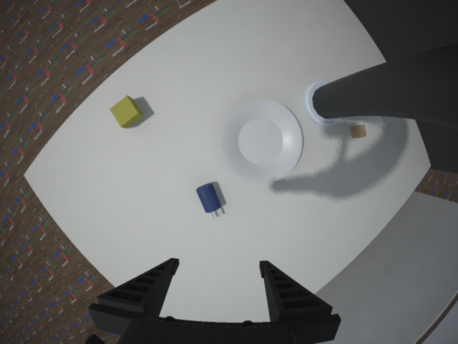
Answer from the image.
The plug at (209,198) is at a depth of 379 millimetres.
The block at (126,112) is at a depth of 332 millimetres.
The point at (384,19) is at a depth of 334 millimetres.
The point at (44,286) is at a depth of 1116 millimetres.
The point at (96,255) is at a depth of 393 millimetres.
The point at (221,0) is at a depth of 358 millimetres.
